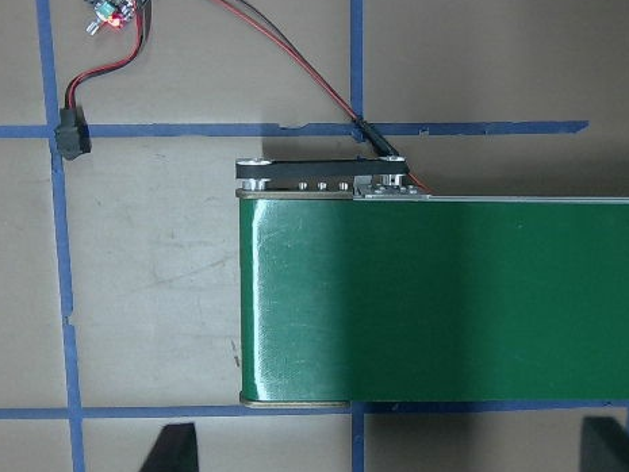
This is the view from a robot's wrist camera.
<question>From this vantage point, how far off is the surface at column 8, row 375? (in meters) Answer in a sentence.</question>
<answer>The estimated depth of the surface at column 8, row 375 from the camera is 0.536m.</answer>
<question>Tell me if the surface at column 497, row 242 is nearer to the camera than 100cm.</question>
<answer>Yep</answer>
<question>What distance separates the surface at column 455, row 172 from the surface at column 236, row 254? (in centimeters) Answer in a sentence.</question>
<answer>The distance from the surface at column 455, row 172 to the surface at column 236, row 254 is 19.0cm.</answer>
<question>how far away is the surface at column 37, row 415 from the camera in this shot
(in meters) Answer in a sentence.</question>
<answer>The surface at column 37, row 415 has a depth from the camera of 0.544m.</answer>
